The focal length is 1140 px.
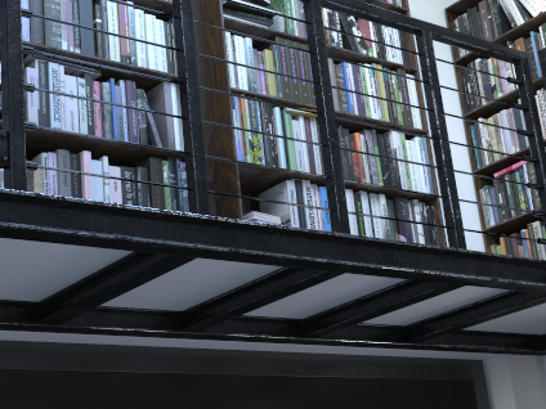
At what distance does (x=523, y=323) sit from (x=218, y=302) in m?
1.61

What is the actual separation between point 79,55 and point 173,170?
49 cm

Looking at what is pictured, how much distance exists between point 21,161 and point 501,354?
9.54 feet

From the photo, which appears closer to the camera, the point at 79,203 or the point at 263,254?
the point at 79,203

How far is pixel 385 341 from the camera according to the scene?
450 cm

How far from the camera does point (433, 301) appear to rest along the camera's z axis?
4.23 metres

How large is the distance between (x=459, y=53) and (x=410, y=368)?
1625 mm

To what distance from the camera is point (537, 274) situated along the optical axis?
12.7ft

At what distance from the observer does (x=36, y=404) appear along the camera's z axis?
3.73 metres

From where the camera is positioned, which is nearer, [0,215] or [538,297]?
[0,215]

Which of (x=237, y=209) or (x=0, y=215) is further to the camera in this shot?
(x=237, y=209)

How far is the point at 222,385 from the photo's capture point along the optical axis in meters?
4.20

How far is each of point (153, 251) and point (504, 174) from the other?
260 cm

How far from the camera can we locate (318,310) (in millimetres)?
4167

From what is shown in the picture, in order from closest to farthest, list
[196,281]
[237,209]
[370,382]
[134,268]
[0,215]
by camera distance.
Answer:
[0,215] → [134,268] → [196,281] → [237,209] → [370,382]

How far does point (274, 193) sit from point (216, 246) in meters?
1.25

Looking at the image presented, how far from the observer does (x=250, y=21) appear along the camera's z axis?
4.34 metres

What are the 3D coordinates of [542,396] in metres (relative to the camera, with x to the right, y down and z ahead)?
(1.22, 0.87, 5.13)

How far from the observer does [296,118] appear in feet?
14.2

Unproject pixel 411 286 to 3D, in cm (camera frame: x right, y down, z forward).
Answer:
(47, 28, 388)

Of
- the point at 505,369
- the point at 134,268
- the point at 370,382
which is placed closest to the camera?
the point at 134,268

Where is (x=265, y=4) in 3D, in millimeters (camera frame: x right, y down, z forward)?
(-27, -774, 4393)

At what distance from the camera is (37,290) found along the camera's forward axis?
3.49 meters
